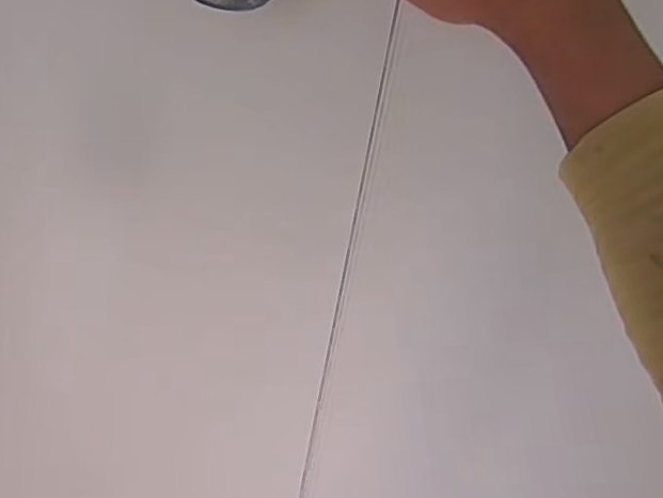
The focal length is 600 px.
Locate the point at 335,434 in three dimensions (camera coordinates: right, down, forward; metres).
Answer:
(0.000, 0.193, 0.635)

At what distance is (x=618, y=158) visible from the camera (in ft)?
1.005

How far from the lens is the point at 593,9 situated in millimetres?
326

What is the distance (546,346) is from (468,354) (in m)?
0.072

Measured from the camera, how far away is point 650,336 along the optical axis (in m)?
0.315

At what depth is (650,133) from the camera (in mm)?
301

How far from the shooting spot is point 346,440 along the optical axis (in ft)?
2.080

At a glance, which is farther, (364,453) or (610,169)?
(364,453)

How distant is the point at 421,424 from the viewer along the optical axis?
1.952 feet

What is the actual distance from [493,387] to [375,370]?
0.369ft

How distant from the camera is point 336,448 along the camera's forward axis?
0.639 metres

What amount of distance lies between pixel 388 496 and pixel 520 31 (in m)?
0.476

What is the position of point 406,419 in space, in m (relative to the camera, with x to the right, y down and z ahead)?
(0.067, 0.164, 0.602)

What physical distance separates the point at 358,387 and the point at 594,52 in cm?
39.1

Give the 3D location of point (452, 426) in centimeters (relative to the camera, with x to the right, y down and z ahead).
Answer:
(10.5, 16.3, 58.1)

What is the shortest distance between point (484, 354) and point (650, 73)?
0.275 meters

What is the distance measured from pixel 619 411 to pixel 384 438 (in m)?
0.227

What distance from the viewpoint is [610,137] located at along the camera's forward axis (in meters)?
0.309

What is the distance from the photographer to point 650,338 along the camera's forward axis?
1.039ft

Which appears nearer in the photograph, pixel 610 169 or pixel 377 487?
pixel 610 169
